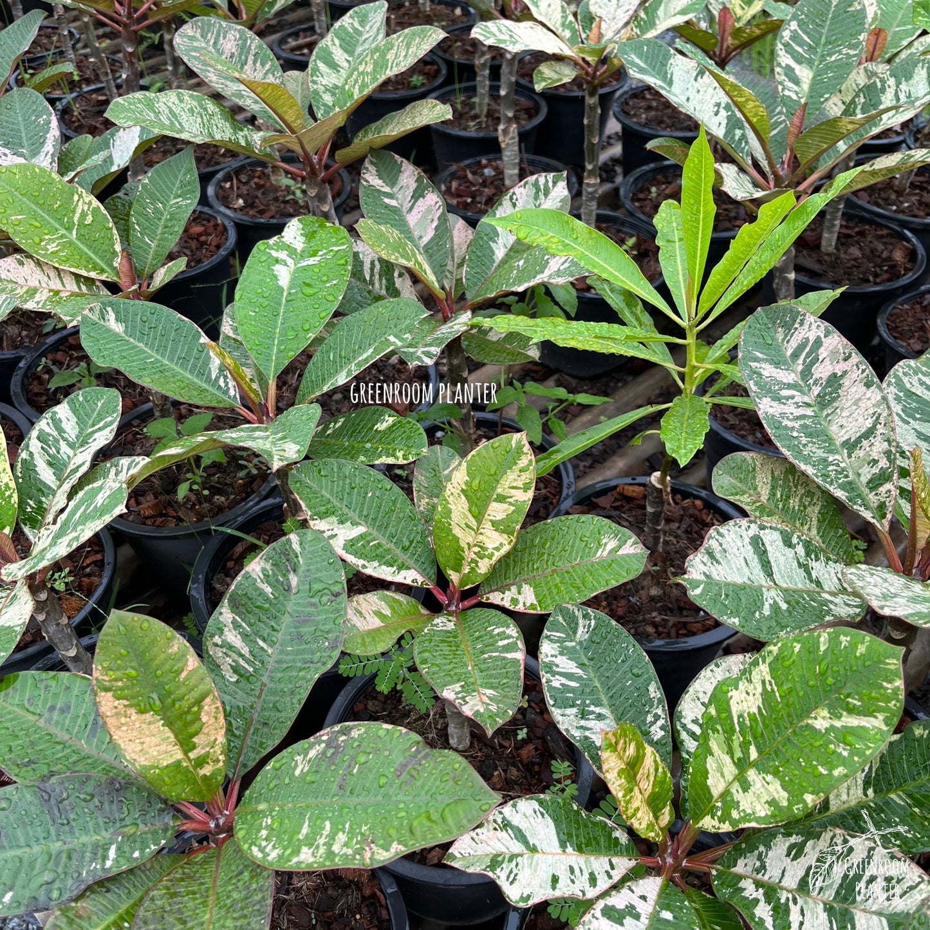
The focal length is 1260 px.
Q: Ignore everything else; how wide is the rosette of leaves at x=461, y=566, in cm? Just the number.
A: 24.9
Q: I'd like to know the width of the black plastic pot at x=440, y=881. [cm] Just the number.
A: 23.8
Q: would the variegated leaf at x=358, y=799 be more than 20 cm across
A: no
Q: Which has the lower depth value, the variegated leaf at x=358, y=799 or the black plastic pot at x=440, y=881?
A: variegated leaf
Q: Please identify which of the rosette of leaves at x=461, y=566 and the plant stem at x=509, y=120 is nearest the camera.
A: rosette of leaves
